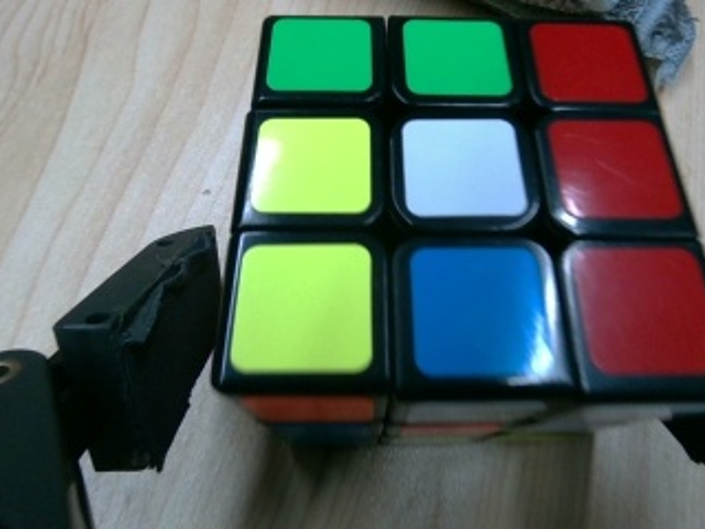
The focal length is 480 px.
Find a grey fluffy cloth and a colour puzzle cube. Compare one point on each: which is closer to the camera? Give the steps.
Grey fluffy cloth: at (675, 27), depth ≈ 14.0 cm
Colour puzzle cube: at (470, 294), depth ≈ 6.1 cm
Depths: 6.1 < 14.0
Closer: colour puzzle cube
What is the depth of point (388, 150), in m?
0.07
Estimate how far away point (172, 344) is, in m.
0.08
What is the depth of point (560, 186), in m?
0.07
